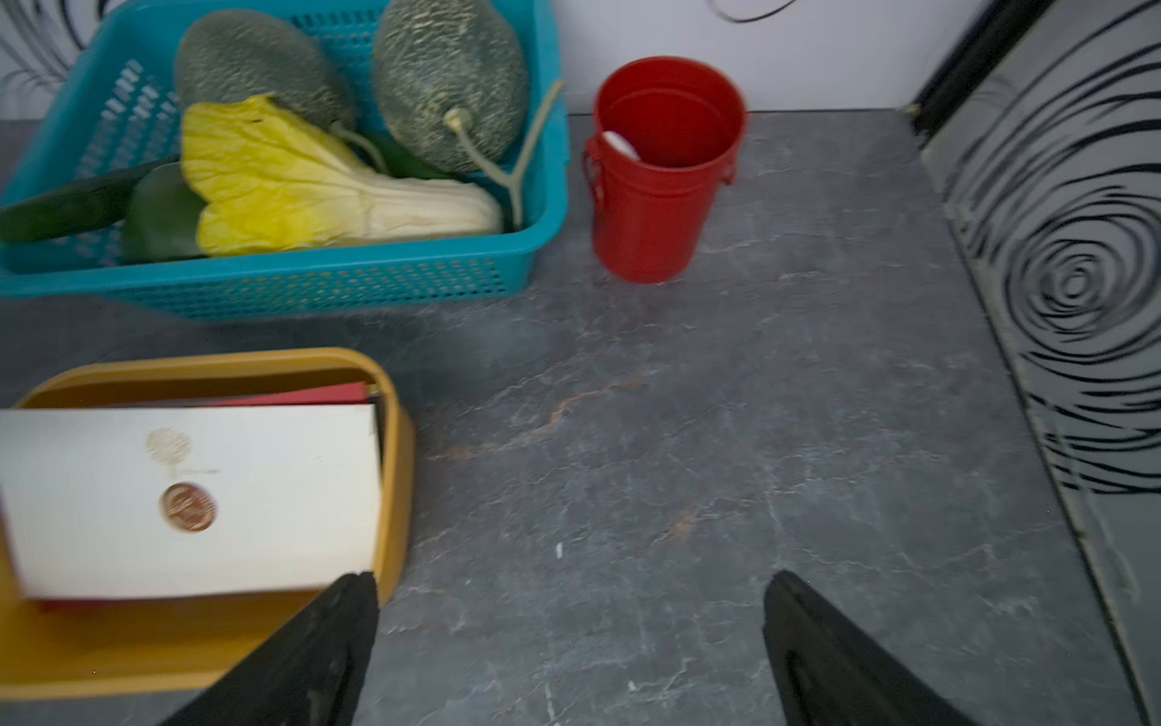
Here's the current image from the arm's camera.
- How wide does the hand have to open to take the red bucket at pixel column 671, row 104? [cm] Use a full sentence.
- The red bucket at pixel column 671, row 104 has a width of 8.8 cm.
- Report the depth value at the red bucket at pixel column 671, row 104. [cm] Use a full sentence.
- From the lens, the red bucket at pixel column 671, row 104 is about 29.5 cm away.
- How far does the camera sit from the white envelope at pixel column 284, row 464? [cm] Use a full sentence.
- The camera sees the white envelope at pixel column 284, row 464 at a depth of 23.9 cm.
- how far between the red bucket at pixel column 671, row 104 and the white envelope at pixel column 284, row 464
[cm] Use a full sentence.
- Between the red bucket at pixel column 671, row 104 and the white envelope at pixel column 284, row 464, the distance is 33.9 cm.
